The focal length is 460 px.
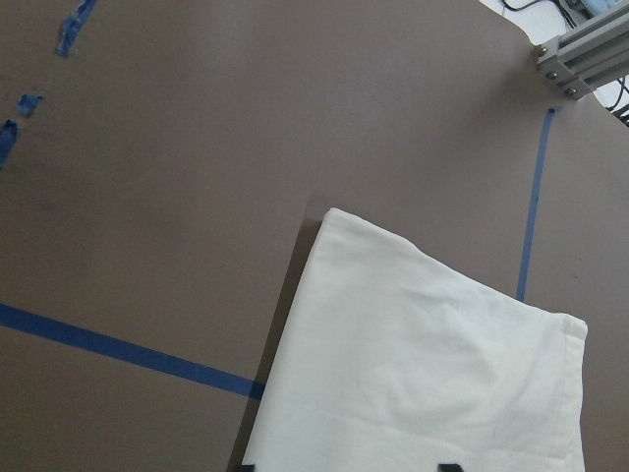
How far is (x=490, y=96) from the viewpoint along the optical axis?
1.416 ft

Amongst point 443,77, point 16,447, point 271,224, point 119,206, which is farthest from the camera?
point 443,77

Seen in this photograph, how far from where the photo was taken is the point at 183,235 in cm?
27.7

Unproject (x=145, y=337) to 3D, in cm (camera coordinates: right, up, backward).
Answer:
(-9.5, -5.6, -25.8)

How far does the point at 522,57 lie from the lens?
1.523 feet

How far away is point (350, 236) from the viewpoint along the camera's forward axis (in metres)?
0.33

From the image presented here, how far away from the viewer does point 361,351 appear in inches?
12.56

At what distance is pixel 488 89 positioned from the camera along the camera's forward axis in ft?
1.42

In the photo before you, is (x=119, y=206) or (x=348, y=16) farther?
(x=348, y=16)

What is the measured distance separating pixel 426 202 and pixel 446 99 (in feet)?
0.33

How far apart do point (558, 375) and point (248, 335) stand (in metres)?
0.30

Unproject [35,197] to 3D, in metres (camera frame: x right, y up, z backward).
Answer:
(-0.149, 0.022, -0.243)

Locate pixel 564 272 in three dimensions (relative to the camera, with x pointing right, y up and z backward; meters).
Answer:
(0.241, -0.033, -0.441)

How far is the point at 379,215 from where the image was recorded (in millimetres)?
349

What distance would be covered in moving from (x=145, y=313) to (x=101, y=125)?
0.11 metres

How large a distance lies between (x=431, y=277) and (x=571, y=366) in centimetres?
18.0

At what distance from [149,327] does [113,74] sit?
152 mm

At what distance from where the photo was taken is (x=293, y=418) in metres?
0.29

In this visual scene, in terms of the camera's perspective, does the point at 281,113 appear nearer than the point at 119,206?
No

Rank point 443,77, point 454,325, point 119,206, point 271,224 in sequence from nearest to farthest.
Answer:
1. point 119,206
2. point 271,224
3. point 454,325
4. point 443,77

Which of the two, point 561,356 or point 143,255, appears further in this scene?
point 561,356

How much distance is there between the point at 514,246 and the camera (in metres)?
0.41

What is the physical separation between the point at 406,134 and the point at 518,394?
0.778 feet
